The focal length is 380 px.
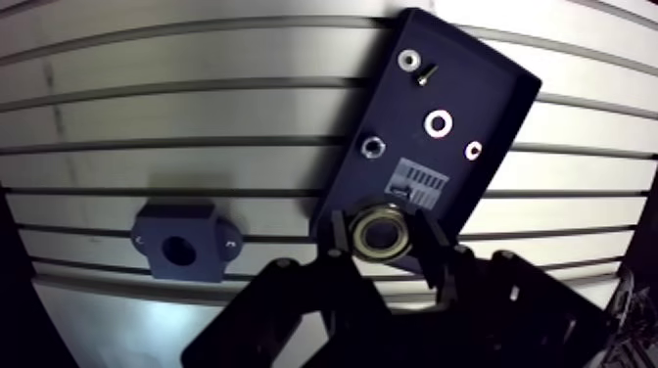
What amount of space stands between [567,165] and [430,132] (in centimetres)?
16.6

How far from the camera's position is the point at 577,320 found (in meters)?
0.092

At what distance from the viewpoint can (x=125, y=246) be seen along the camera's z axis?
367 mm

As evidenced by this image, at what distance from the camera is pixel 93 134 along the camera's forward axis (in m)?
0.310

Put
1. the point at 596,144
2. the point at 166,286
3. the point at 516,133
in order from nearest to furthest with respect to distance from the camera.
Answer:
1. the point at 516,133
2. the point at 596,144
3. the point at 166,286

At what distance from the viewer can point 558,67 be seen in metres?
0.278

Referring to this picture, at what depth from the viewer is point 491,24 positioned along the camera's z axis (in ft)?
0.870

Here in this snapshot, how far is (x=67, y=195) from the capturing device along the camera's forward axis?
0.341 metres

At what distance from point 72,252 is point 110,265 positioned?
51 millimetres

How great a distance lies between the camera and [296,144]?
1.048 feet

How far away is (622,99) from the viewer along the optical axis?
11.25 inches

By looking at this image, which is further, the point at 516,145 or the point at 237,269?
the point at 237,269

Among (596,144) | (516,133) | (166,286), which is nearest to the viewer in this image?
(516,133)

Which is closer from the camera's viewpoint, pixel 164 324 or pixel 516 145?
pixel 516 145

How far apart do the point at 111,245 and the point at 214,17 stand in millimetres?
265

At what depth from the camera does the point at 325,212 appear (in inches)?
13.23

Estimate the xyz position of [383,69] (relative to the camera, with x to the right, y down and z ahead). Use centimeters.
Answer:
(5.0, -8.7, 26.4)

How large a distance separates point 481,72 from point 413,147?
8.7 centimetres

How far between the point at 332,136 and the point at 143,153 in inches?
6.80

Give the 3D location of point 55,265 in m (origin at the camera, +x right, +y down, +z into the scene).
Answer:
(-0.329, 0.099, 0.387)

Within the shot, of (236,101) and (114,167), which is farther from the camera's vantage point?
(114,167)

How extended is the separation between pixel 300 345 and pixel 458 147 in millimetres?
283

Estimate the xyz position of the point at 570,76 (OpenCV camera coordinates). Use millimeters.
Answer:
(239, -104, 281)
